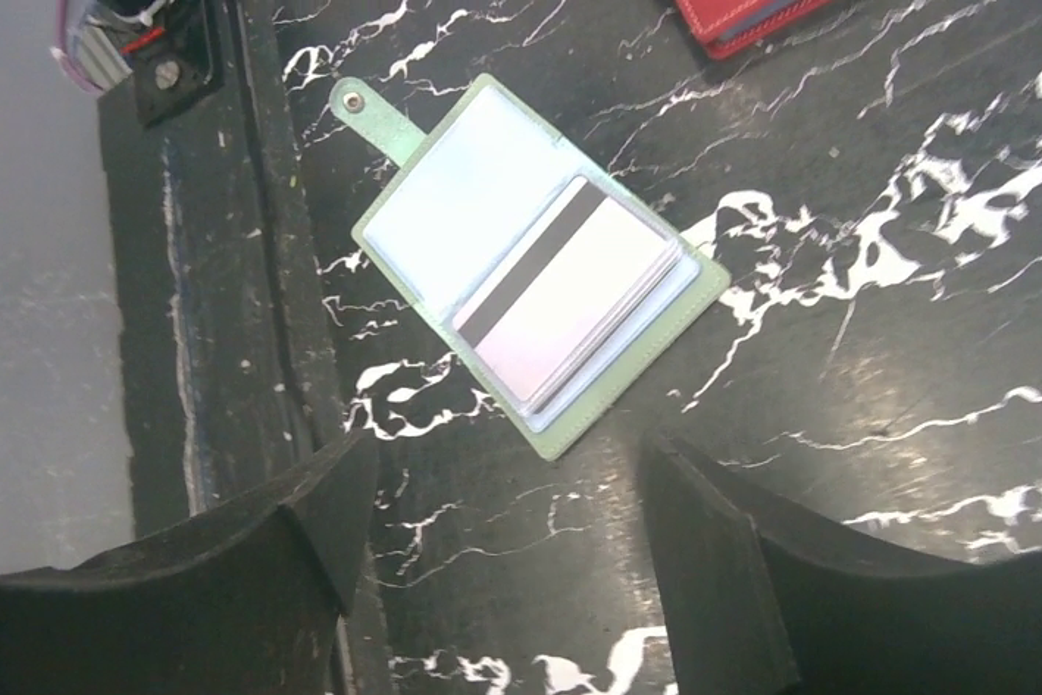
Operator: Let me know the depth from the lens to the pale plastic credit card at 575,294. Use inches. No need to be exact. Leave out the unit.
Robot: 10
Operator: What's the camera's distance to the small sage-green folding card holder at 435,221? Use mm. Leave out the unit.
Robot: 298
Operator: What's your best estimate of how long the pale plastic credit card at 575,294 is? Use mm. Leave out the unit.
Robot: 86
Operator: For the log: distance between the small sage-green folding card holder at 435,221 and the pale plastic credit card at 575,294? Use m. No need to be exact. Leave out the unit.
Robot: 0.08
